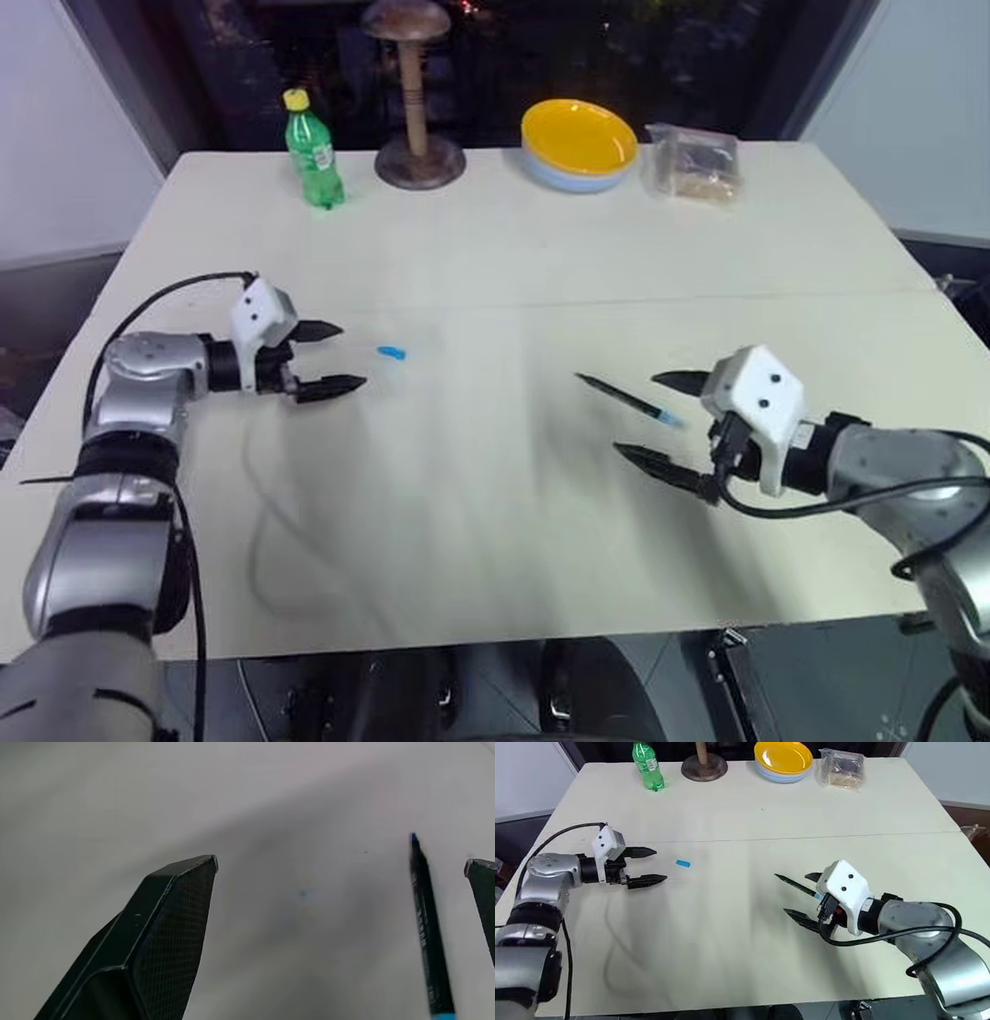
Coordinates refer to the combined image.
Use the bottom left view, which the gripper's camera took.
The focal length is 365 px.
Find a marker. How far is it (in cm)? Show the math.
Location: (430, 935)
Opposite edges: (422, 954), (444, 951)
Span in pixels = sqrt((444 - 422)**2 + (954 - 951)**2) = 22 px
Actual span ~ 1.2 cm
Depth = focal length * actual span / span in pixels = 365 * 1.2 / 22 = 19.9 cm
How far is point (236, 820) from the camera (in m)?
0.224
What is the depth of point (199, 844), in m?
0.209
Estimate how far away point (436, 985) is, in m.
0.185
